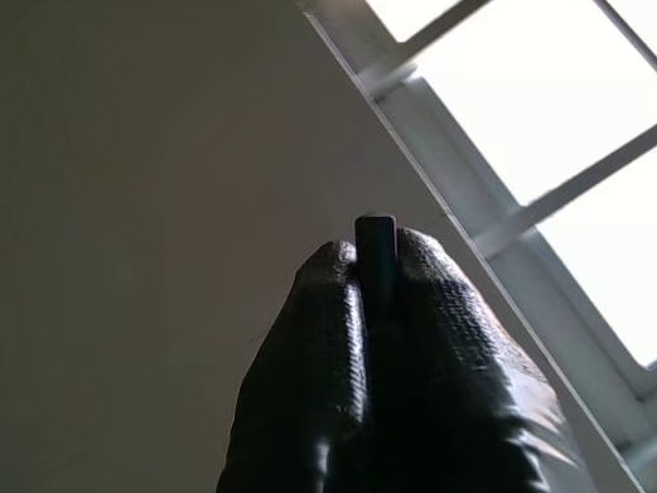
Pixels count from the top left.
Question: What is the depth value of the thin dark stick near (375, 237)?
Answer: The depth is 8.5 centimetres.

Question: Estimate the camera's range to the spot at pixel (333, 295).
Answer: Close to 7.2 centimetres.

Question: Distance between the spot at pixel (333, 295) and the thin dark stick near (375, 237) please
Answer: Straight line: 1.6 centimetres.

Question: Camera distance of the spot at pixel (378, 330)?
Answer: 7.6 centimetres from the camera.

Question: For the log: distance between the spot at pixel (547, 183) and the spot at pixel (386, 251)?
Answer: About 34.1 centimetres, straight-line.

